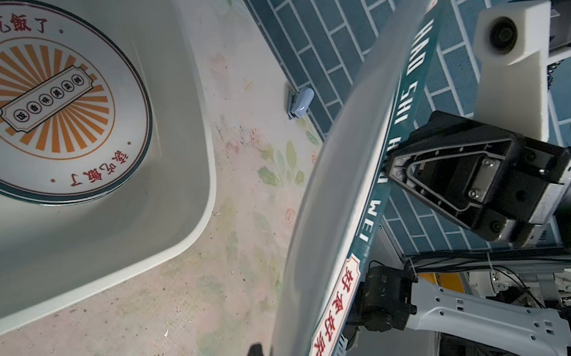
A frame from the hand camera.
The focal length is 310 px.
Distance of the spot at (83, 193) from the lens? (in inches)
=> 11.2 in
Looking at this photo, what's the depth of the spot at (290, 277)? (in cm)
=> 8.1 cm
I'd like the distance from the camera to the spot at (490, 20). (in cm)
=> 19.9 cm
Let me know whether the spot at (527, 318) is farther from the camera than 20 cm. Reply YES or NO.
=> YES
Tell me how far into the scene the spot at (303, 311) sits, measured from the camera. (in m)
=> 0.074 m
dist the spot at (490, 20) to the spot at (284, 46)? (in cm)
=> 52.7 cm
